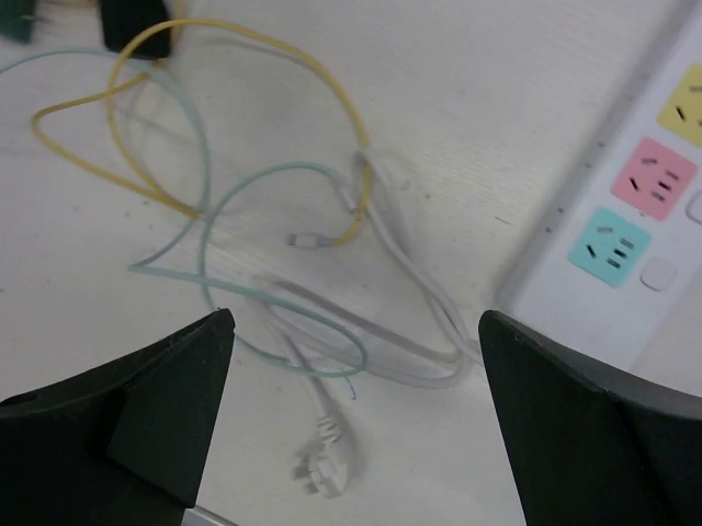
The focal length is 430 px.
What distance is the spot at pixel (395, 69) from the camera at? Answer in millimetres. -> 260 mm
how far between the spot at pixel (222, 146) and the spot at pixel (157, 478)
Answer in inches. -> 8.8 in
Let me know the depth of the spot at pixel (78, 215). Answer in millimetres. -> 288 mm
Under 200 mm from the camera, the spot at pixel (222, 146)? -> no
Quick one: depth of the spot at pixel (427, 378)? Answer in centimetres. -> 28.1 cm
